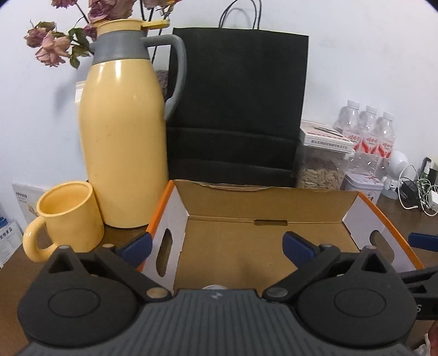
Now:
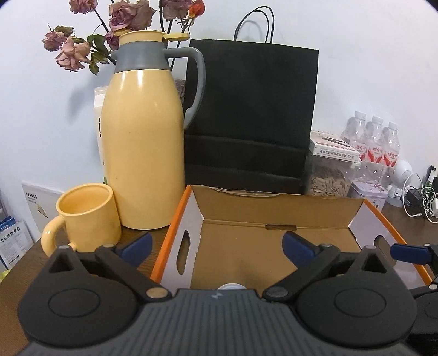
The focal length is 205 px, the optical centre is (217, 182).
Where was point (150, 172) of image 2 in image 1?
[130, 168]
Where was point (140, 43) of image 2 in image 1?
[118, 32]
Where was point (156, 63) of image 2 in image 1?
[134, 53]
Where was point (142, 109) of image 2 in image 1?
[119, 101]
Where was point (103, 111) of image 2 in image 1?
[81, 105]
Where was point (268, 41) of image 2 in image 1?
[255, 27]
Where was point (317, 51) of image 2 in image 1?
[307, 37]
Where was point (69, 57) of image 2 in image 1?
[49, 52]
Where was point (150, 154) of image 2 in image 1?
[130, 149]
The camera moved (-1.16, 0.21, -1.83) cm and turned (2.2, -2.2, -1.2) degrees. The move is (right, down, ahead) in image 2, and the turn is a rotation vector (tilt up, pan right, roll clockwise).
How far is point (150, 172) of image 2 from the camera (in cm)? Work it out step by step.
Same point in image 1: (130, 168)
Lens distortion: too large to triangulate
Estimated depth ≈ 28.3 cm
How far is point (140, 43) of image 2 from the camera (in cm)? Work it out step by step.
Same point in image 1: (118, 32)
Lens distortion: too large to triangulate
Estimated depth ≈ 22.1 cm
